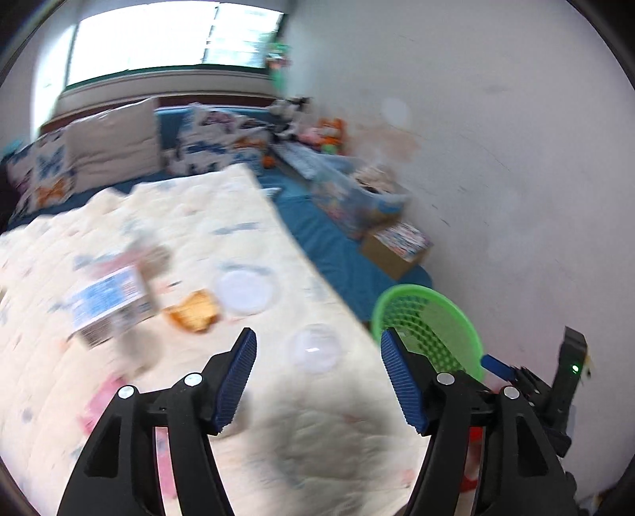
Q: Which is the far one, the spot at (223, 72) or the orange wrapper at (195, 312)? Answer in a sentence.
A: Out of the spot at (223, 72) and the orange wrapper at (195, 312), the one further from the camera is the spot at (223, 72).
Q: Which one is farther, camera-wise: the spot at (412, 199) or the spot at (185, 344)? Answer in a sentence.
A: As for the spot at (412, 199) and the spot at (185, 344), the farther away is the spot at (412, 199).
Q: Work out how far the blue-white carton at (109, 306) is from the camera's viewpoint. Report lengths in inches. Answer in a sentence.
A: Along the camera's viewing axis, the blue-white carton at (109, 306) is 7.9 in out.
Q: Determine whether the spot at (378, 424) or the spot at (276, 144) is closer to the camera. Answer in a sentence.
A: The nearer to the camera, of the spot at (378, 424) and the spot at (276, 144), is the spot at (378, 424).
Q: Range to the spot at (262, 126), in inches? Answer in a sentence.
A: From the lens, the spot at (262, 126) is about 54.1 in away.
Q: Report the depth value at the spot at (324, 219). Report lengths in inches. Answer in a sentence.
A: The z-distance from the camera to the spot at (324, 219) is 44.5 in.
